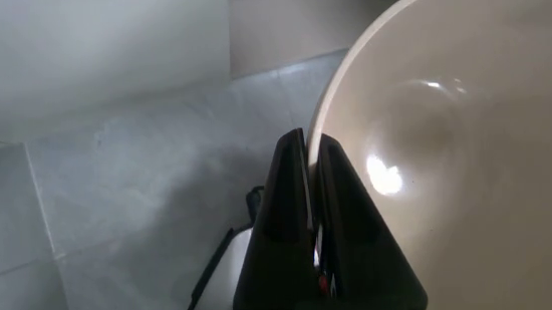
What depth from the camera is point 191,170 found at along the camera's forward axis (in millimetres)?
690

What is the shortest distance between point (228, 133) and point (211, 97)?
8.4 cm

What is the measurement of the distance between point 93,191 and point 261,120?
0.369 m

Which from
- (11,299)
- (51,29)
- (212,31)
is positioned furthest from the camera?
(11,299)

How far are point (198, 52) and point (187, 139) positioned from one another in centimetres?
28.8

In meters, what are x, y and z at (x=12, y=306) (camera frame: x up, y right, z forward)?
(-0.242, -0.421, 0.522)

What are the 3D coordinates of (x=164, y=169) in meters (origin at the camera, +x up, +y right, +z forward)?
(-0.029, -0.232, 0.680)

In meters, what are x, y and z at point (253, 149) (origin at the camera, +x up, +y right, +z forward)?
(0.011, -0.050, 0.718)

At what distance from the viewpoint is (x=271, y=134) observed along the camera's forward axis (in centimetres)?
72.9

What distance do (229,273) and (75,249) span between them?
14.53 inches

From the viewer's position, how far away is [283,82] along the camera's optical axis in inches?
29.13

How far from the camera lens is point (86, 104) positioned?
1.621 feet

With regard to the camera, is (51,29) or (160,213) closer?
(51,29)

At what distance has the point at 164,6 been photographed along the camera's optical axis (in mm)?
314

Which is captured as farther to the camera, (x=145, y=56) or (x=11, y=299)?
(x=11, y=299)

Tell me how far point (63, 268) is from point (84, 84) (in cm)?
41.8

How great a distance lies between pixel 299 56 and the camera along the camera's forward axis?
59.1 cm

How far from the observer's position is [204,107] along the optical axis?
69.8 cm

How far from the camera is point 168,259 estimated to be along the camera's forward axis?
677 millimetres

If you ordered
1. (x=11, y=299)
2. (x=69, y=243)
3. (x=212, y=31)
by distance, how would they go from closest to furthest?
(x=212, y=31) < (x=11, y=299) < (x=69, y=243)

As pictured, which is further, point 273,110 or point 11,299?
point 273,110

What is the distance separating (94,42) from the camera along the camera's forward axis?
340 millimetres

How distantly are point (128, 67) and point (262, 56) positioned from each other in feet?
0.778
